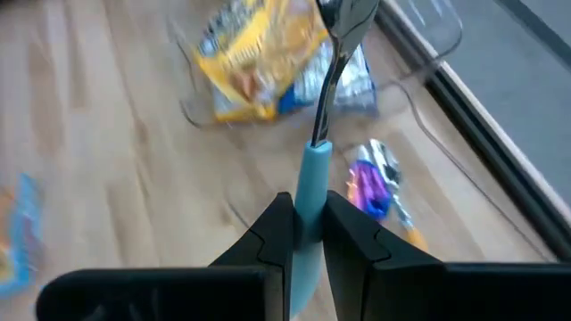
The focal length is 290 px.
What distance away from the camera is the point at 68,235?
1.110 ft

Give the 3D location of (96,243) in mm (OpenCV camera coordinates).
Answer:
(-214, 98, 330)

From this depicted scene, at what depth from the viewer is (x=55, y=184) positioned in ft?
1.198

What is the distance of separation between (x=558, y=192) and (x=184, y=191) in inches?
15.65

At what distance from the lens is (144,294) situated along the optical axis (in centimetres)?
3.6

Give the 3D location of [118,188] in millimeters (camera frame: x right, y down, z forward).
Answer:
(-201, 36, 352)

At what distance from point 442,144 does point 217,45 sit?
0.862ft

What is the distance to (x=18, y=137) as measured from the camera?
1.308 feet

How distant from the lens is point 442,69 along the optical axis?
33.1cm

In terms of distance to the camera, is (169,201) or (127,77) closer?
(169,201)

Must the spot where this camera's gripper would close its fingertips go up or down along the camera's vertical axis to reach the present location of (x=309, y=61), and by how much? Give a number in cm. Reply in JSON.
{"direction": "up", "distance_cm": 11.9}

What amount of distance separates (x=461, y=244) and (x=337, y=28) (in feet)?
0.916

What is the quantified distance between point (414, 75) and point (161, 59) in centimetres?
34.4

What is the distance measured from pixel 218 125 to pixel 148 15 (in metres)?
0.239

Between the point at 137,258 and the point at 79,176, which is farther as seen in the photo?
the point at 79,176

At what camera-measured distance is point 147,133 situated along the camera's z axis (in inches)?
14.73

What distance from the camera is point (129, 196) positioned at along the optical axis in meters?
0.346

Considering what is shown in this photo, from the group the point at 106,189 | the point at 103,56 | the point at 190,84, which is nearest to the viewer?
the point at 106,189

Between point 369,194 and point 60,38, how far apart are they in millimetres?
525

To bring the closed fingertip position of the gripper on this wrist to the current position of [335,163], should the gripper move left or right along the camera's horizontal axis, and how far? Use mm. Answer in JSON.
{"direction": "right", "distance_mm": 48}

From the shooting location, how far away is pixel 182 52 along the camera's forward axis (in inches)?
16.36

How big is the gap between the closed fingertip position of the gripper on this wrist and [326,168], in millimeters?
21

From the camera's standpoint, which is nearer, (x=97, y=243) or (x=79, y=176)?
(x=97, y=243)

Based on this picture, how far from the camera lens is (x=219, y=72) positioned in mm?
289

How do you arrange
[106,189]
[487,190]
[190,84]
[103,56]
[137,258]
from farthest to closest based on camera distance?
[103,56] > [190,84] > [106,189] > [137,258] > [487,190]

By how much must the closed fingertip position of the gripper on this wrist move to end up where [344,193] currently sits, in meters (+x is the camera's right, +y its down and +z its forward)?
(0.056, 0.019, 0.205)

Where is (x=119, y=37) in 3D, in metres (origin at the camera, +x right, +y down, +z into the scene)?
(-0.253, -0.188, 0.443)
